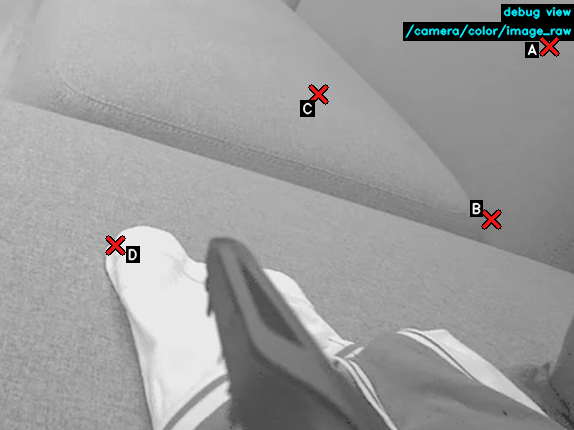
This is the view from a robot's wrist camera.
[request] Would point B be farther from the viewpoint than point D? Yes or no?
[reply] Yes
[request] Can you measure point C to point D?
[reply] Looks like 60.5 cm.
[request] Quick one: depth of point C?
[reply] Point C sits about 89.1 cm away.
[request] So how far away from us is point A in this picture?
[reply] Maybe 91.7 cm.
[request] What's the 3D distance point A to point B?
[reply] Approximately 22.4 cm.
